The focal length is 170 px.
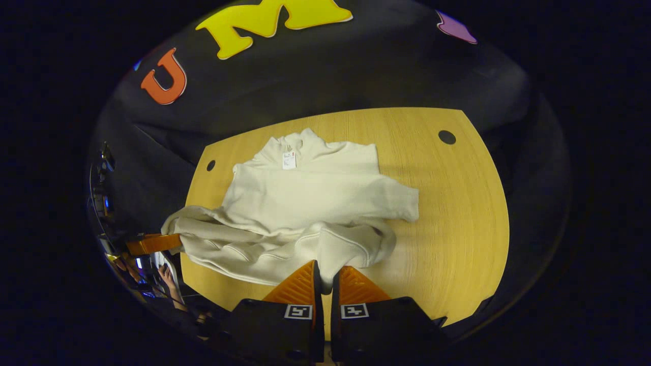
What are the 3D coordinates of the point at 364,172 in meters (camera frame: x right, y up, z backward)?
(0.087, 0.038, -0.363)

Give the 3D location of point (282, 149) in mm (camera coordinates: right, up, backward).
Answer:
(-127, 124, -442)

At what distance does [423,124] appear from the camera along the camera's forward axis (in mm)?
388

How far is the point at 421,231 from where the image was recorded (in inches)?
11.19

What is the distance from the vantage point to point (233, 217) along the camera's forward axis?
1.249ft

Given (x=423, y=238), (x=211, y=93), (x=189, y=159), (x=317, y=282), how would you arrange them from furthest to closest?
(x=189, y=159)
(x=211, y=93)
(x=423, y=238)
(x=317, y=282)

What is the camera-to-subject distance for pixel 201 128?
0.49 meters

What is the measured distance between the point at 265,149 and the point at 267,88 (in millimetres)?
218

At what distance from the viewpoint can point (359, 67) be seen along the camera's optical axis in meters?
0.30

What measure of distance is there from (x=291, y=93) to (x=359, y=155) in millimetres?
295

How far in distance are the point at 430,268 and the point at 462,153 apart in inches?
13.48

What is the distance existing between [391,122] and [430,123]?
12.7 centimetres

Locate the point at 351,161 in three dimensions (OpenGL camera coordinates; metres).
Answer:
(0.059, 0.071, -0.386)

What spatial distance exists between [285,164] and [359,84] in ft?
1.09

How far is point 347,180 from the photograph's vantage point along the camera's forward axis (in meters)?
0.37

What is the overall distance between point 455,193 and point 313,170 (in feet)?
1.17

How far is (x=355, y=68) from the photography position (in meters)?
0.31

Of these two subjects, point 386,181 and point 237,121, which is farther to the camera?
point 237,121

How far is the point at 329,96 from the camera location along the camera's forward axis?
0.42 m

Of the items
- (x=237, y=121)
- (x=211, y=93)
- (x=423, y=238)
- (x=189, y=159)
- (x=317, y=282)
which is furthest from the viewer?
(x=189, y=159)

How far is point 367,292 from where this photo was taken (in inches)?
3.29

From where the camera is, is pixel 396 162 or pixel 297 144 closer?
pixel 396 162

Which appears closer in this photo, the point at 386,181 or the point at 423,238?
the point at 423,238
